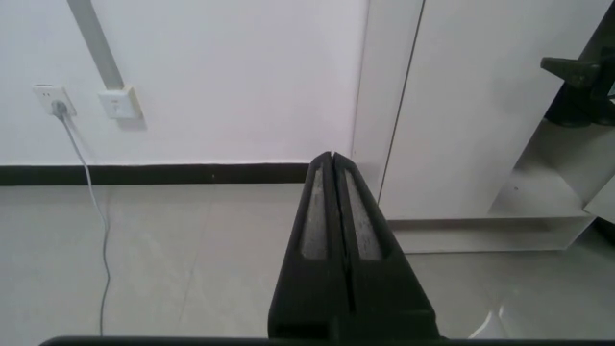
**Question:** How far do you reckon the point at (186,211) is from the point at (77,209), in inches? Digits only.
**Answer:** 9.2

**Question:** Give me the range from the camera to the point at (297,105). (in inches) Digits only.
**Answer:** 23.7

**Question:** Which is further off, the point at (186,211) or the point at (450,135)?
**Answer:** point at (186,211)

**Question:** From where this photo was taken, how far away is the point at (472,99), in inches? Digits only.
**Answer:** 15.0

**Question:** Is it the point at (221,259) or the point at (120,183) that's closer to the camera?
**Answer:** point at (221,259)

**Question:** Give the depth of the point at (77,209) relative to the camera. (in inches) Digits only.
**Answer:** 25.7

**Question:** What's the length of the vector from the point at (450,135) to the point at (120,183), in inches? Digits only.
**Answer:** 26.0

